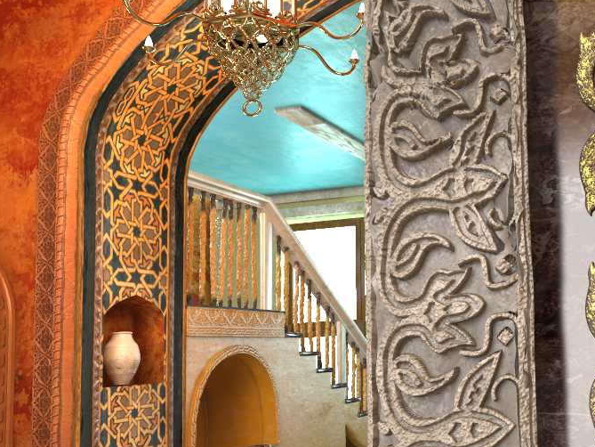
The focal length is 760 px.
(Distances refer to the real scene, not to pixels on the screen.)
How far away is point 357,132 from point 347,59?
8.22 feet

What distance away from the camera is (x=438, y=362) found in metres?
1.02

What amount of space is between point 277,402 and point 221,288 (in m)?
1.30

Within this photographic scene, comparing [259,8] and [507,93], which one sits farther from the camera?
[259,8]

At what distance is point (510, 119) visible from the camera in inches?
40.4

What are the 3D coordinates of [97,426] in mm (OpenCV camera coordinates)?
(-1293, 1404, 5758)

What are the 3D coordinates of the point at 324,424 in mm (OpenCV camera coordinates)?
(303, 2198, 8496)

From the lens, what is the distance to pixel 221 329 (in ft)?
23.2

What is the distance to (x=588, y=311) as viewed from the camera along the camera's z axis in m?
1.01

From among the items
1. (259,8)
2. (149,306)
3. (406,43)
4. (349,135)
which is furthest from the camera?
(349,135)

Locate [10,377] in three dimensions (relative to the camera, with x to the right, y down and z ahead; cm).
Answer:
(-183, 105, 584)

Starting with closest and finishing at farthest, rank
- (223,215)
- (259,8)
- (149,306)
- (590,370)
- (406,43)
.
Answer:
(590,370), (406,43), (259,8), (149,306), (223,215)

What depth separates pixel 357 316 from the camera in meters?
13.3

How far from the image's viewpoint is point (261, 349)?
7598 mm

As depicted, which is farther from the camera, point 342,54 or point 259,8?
point 342,54

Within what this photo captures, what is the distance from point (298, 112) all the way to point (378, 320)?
857 centimetres

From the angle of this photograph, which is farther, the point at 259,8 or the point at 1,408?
the point at 1,408

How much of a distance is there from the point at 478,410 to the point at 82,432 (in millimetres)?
5073

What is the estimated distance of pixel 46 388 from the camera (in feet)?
18.6

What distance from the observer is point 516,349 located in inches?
37.9

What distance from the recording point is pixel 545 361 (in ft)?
3.40

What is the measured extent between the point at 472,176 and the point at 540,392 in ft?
1.07

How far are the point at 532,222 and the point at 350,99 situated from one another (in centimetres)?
815
